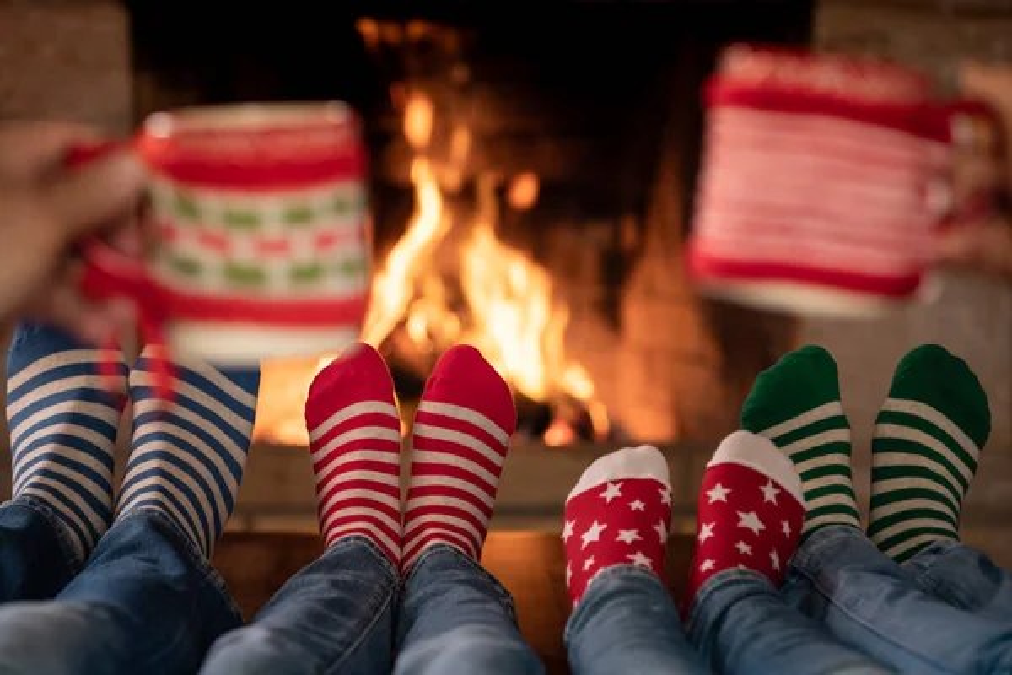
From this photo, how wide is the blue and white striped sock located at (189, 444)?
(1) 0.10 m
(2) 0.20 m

1

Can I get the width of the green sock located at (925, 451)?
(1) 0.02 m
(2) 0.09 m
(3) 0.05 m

2

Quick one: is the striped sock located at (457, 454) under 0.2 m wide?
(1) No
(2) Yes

2

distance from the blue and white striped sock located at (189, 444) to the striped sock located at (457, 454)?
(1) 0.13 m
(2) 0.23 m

2

